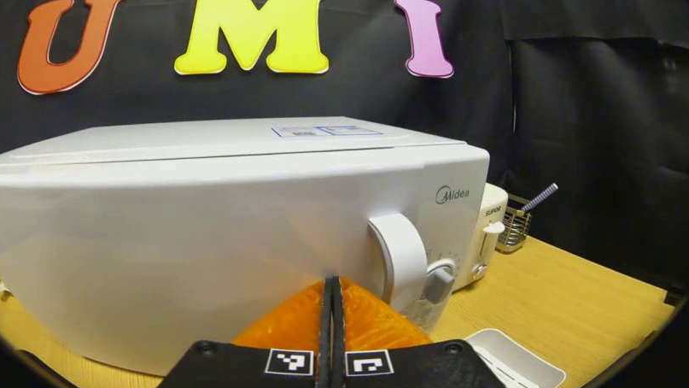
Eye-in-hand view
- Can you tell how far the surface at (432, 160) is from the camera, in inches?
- 5.8 in
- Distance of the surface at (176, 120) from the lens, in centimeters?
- 44.3 cm
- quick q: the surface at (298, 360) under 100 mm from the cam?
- yes
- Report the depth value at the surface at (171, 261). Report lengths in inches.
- 4.2 in
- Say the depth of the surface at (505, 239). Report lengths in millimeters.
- 417 mm
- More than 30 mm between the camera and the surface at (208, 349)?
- yes
